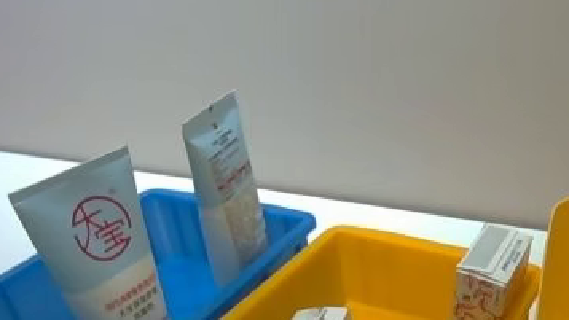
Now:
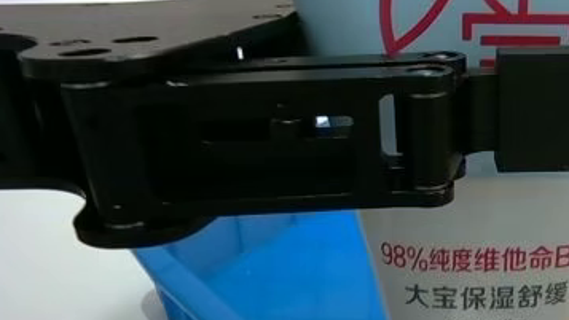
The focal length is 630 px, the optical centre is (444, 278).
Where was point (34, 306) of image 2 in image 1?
out of view
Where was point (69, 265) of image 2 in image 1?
out of view
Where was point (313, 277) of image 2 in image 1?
out of view
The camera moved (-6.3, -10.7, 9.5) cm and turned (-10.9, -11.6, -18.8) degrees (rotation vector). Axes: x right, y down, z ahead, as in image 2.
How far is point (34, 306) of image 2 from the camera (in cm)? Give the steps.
Same point in image 1: out of view, so can't triangulate
Estimated depth ≈ 38.3 cm
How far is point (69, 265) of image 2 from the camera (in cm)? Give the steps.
Same point in image 1: out of view, so can't triangulate
Estimated depth ≈ 41.1 cm
